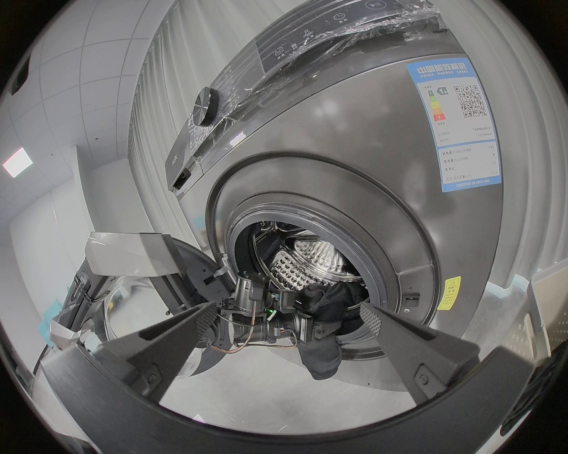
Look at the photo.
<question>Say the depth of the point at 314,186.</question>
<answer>165 mm</answer>
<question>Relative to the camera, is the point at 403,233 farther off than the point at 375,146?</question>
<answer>yes</answer>
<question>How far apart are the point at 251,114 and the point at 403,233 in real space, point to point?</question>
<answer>210 mm</answer>
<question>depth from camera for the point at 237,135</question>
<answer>176 mm</answer>
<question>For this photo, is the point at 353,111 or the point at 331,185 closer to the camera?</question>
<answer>the point at 353,111</answer>
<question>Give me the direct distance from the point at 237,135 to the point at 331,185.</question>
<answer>134 mm</answer>
